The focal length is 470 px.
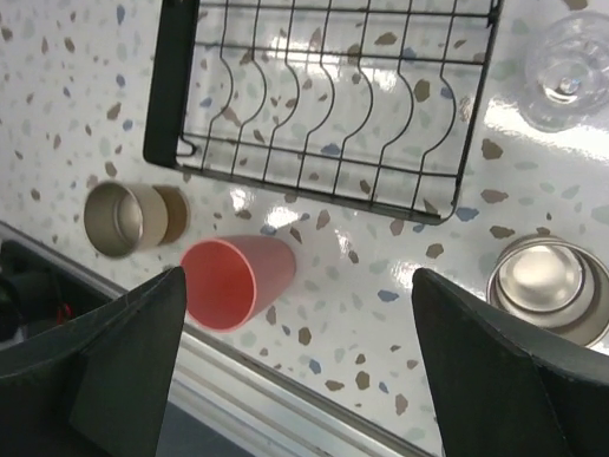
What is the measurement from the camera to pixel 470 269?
40.1 cm

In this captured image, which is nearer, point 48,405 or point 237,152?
point 48,405

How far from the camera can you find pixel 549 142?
368mm

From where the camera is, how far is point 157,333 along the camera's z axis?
0.119m

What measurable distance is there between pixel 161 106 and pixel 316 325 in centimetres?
25.9

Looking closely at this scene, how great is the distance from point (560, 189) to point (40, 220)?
23.39 inches

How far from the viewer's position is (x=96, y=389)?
84 mm

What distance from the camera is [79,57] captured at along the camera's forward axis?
0.546 m

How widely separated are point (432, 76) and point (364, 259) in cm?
17.3

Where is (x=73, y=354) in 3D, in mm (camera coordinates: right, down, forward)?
(-40, 22, 79)

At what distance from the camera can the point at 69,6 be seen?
0.545 m

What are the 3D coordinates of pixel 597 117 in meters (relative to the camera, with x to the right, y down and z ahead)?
(0.226, -0.085, 0.354)

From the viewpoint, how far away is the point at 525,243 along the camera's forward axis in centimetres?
35.3

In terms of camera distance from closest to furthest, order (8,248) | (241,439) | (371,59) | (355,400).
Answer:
1. (371,59)
2. (355,400)
3. (241,439)
4. (8,248)

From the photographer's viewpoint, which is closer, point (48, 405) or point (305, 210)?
point (48, 405)

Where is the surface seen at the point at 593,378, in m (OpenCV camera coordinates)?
(0.039, 0.020, 0.062)

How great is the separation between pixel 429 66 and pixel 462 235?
148mm

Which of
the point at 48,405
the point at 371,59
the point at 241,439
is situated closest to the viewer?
the point at 48,405

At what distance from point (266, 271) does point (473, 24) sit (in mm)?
267

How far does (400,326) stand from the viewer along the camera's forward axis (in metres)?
0.430

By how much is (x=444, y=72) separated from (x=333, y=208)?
0.154 meters

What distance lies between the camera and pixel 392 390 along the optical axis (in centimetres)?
43.9

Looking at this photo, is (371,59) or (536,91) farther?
(371,59)
